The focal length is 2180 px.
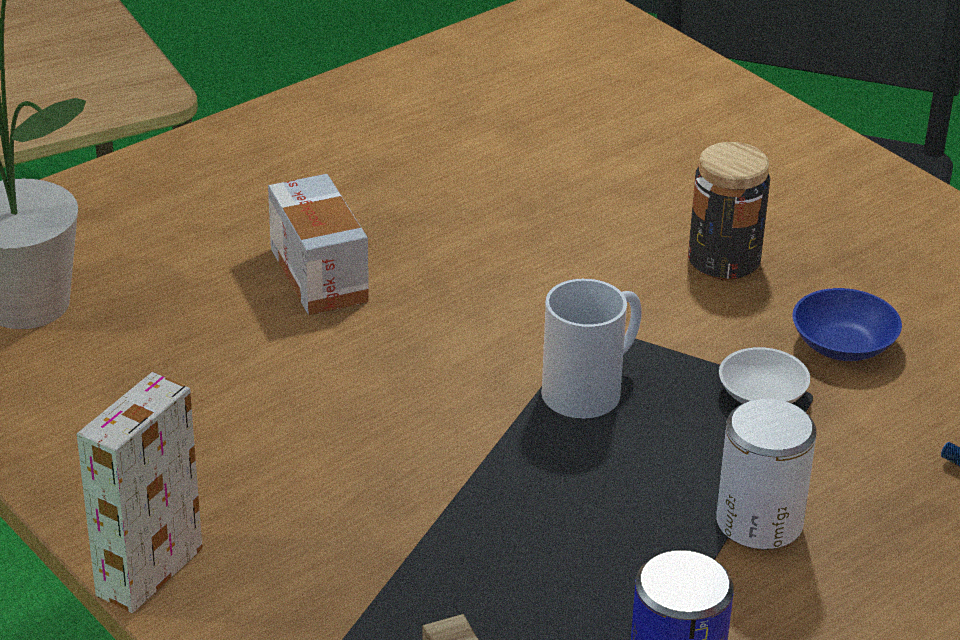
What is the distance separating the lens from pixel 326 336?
2069 millimetres

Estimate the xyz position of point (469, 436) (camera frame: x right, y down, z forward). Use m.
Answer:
(-0.009, 0.104, 1.953)

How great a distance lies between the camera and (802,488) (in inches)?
71.11

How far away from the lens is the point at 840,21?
9.610ft

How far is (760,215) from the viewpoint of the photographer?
211.7cm

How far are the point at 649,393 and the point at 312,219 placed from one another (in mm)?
366

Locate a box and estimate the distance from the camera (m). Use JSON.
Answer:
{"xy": [141, 491], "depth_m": 1.714}

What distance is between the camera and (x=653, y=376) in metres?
2.02

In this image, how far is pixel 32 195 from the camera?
2063mm

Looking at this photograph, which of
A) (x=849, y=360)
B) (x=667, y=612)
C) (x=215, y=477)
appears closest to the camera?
(x=667, y=612)

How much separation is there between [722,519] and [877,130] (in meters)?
2.20

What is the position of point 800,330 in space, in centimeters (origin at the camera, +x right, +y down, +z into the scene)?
(30.0, 1.0, 204.1)

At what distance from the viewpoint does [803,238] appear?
2216 millimetres

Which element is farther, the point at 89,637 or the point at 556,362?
the point at 89,637

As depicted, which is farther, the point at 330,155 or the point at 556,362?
the point at 330,155

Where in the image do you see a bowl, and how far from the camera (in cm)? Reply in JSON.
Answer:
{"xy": [846, 323], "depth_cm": 209.3}

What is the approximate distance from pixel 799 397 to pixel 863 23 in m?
1.08

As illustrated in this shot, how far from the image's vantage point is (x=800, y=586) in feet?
5.92

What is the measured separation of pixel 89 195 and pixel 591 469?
659mm
